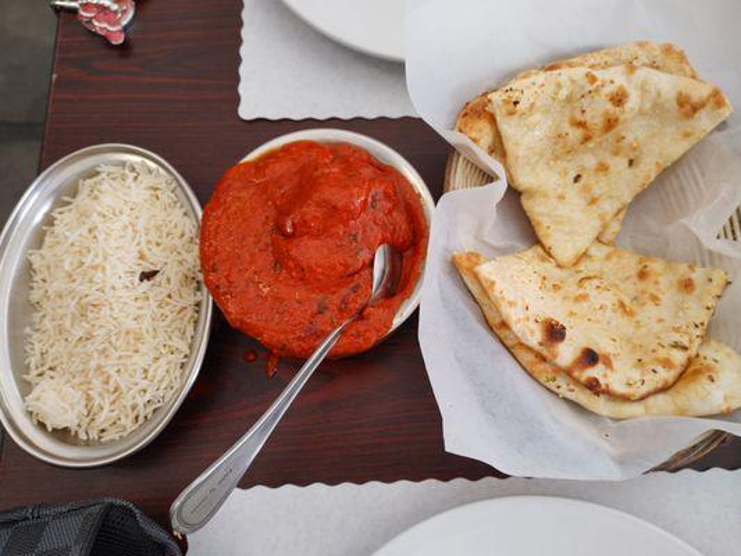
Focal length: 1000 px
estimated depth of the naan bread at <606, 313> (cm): 54.2
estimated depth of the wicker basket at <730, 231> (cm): 55.3
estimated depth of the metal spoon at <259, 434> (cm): 51.1
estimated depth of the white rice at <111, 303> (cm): 56.1
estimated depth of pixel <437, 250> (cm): 53.1
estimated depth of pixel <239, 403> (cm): 56.9
